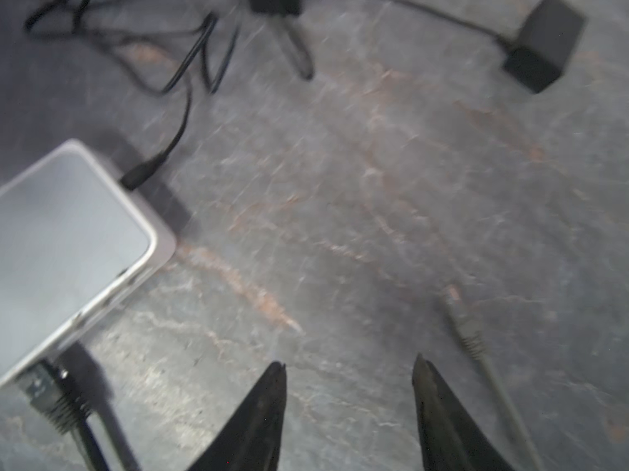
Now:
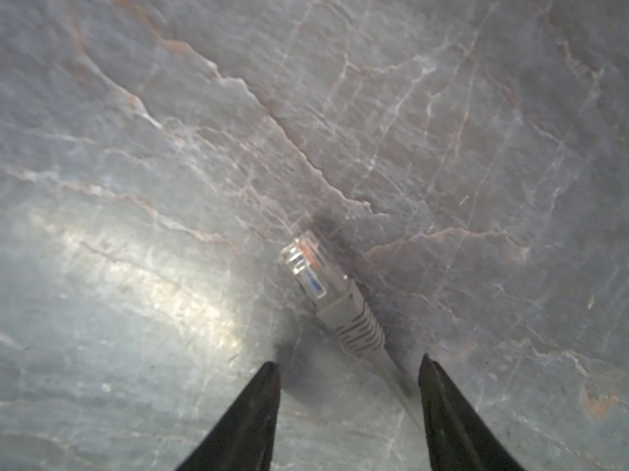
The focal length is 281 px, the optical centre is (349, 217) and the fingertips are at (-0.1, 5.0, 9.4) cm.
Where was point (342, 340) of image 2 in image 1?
[468, 346]
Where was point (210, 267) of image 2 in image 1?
[400, 301]
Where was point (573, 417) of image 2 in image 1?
[601, 440]
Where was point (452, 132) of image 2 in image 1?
[512, 248]
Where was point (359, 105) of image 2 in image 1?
[471, 232]
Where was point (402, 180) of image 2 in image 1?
[490, 268]
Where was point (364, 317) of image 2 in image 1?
[480, 333]
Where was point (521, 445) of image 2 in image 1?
[571, 459]
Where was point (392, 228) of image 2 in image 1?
[486, 291]
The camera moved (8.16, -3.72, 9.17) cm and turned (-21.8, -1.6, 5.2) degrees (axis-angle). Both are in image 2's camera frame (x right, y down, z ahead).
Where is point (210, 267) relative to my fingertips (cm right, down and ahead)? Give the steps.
Match in image 1: (400, 301)
Lens distortion: small
Corrected for the turn = (400, 301) rotated by (21.8, 1.6, -5.2) degrees = (409, 187)
Disparity in x = 409 - 210 = 199 px
Pixels from centre = 409 - 349 = 60 px
Depth = (focal length · move right - pixels from centre · move ahead) / disparity = (281 · 8.16 - 60 · 9.17) / 199 = (2292.96 - 550.2) / 199 = 1742.76 / 199 = 8.8 cm
Right of the camera = (x - centre x) · depth / focal length = (210 - 349) · 8.8 / 281 = -4.4 cm
Down from the camera = (y - centre y) · depth / focal length = (267 - 217) · 8.8 / 281 = 1.6 cm
From the fingertips = (right, down, depth) - fingertips = (-4.4, 1.6, 8.8) - (-0.1, 5.0, 9.4) = (-4.3, -3.4, -0.6) cm
Between the fingers? no
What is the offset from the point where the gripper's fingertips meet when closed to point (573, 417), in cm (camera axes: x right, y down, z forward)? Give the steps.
Match in image 1: (601, 440)
Lens distortion: small
Corrected for the turn = (601, 440) rotated by (21.8, 1.6, -5.2) degrees = (581, 285)
Disparity in y = 285 - 417 = -132 px
Pixels from centre = 285 - 217 = 68 px
Depth = (focal length · move down - pixels from centre · move ahead) / disparity = (281 · (-3.72) - 68 · 9.17) / (-132) = (-1045.32 - 623.56) / (-132) = -1668.88 / (-132) = 12.6 cm
Right of the camera ≈ 10.0 cm
Down from the camera ≈ 8.4 cm
From the fingertips = (right, down, depth) - fingertips = (10.0, 8.4, 12.6) - (-0.1, 5.0, 9.4) = (10.1, 3.4, 3.2) cm
Between the fingers? no
